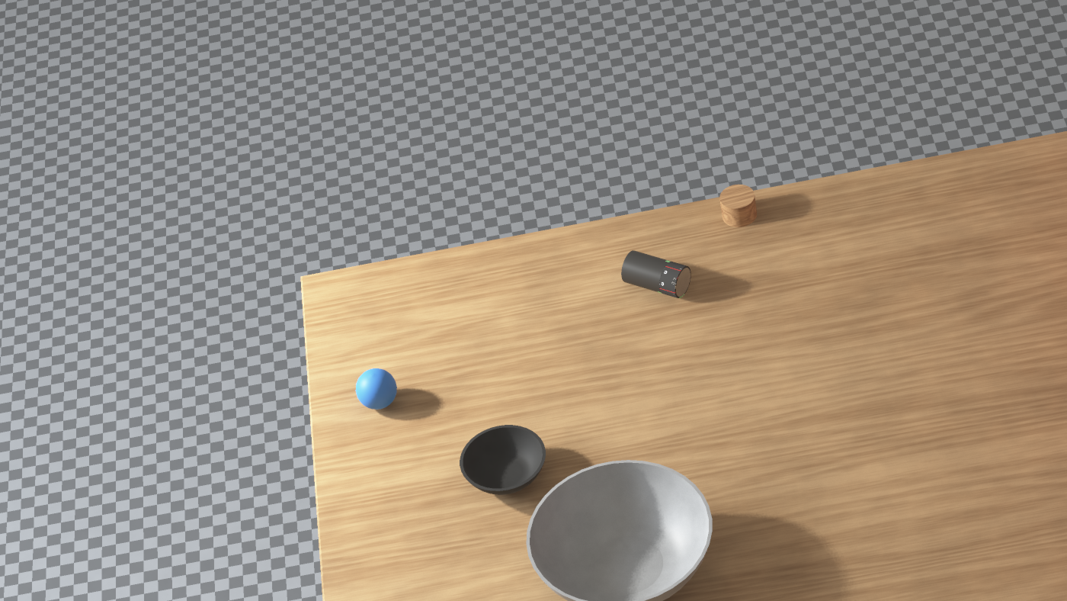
**Question:** Using depth, how far is the cylinder @ (738, 205) from the ball @ (376, 388)? Tell me briefly.
**Answer:** approx 0.41 m

**Question:** Quick sanity check: the point at (661, 523) more than 2 m out from the camera? Reply YES or NO.
**Answer:** YES

**Question:** From this vantage point, how far off is the bowl @ (620, 533)? Answer in a sentence.
**Answer:** The bowl @ (620, 533) sits about 2.44 m away.

**Question:** Work out how far the battery @ (655, 274) is from the camera's viewpoint. Tell me briefly.
**Answer:** Close to 2.64 m.

